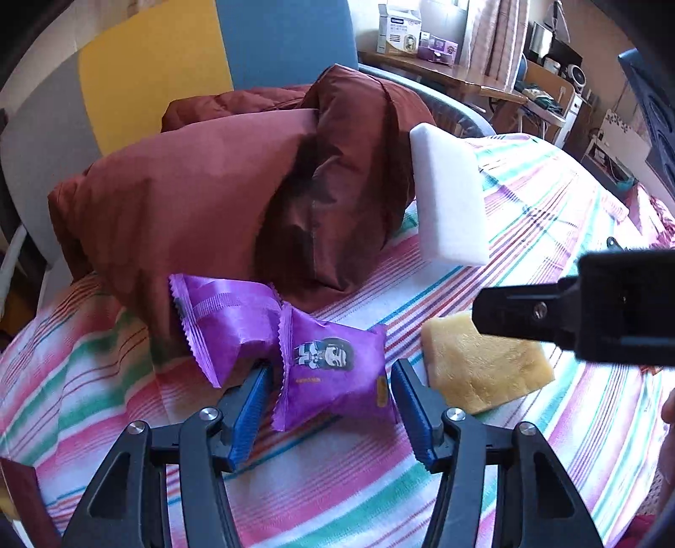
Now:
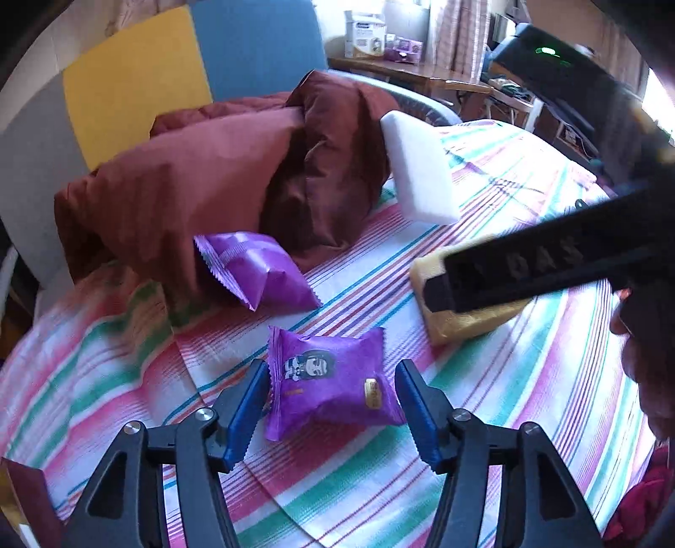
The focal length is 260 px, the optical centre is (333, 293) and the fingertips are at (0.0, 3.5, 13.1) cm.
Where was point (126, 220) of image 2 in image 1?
[104, 242]
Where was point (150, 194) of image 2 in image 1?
[128, 216]
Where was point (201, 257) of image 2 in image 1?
[174, 304]
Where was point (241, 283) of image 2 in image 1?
[211, 350]
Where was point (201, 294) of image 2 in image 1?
[175, 342]
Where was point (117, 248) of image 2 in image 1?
[98, 268]
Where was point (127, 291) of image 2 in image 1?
[115, 308]
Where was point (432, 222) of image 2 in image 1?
[455, 263]
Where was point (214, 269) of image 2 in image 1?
[185, 322]
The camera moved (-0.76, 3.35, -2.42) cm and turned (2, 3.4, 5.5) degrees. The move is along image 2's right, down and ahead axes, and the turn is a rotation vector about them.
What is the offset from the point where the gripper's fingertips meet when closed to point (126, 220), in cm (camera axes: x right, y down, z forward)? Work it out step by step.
In image 1: (104, 242)
Lens distortion: too large to triangulate
Estimated depth ≈ 12.2 cm
Right of the camera ≈ -13.2 cm
Down from the camera ≈ -4.7 cm
Offset = (right, down, depth) - fingertips = (-13.2, -4.7, 12.2) - (0.0, 3.5, 13.1) = (-13.2, -8.2, -0.9) cm
Between the fingers? no
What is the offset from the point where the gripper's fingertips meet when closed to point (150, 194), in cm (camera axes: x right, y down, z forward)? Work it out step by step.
In image 1: (128, 216)
Lens distortion: too large to triangulate
Estimated depth ≈ 12.1 cm
Right of the camera ≈ -11.2 cm
Down from the camera ≈ -6.0 cm
Offset = (right, down, depth) - fingertips = (-11.2, -6.0, 12.1) - (0.0, 3.5, 13.1) = (-11.2, -9.5, -1.0) cm
Between the fingers? no
